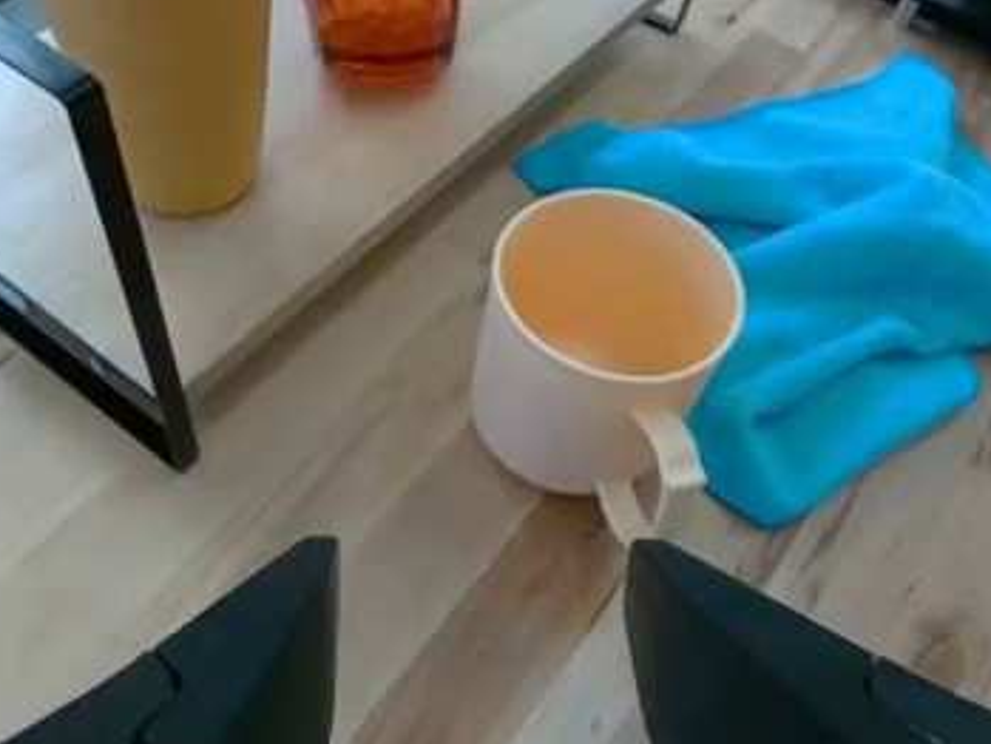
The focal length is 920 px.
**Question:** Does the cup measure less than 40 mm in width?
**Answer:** no

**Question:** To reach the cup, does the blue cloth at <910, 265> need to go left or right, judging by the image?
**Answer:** left

